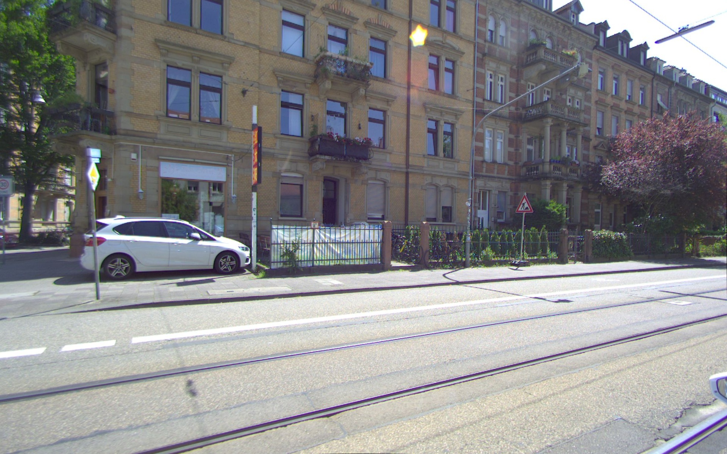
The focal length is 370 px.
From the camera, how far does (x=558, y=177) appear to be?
2391 centimetres

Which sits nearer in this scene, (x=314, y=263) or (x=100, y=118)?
(x=314, y=263)

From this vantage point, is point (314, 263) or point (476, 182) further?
point (476, 182)

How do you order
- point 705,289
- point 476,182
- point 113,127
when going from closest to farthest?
point 705,289 < point 113,127 < point 476,182

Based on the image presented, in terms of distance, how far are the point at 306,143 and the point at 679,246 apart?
80.0 feet

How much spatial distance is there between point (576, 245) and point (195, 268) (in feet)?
58.3

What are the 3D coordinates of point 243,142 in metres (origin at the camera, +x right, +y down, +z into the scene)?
(-5.30, -3.62, 16.09)

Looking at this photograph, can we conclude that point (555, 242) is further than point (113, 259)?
Yes

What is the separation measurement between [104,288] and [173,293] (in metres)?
1.61

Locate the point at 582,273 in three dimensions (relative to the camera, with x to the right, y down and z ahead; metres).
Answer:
(7.95, 1.54, 13.72)

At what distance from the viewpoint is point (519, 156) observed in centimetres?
2502

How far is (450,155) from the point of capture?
22.2 meters

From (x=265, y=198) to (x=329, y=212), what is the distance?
4.08m

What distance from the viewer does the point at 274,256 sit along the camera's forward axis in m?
11.1

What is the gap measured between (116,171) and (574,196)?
26003mm

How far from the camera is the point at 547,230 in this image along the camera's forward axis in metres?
21.2

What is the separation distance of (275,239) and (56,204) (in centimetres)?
3722

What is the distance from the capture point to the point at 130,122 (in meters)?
14.0

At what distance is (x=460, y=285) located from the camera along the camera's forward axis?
32.4ft

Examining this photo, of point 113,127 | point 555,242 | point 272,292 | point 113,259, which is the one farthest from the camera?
point 555,242

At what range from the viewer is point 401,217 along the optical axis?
20.5 metres

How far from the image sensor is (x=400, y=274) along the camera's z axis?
11.5 meters

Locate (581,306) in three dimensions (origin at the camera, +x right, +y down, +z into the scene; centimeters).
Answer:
(429, 146, 742)
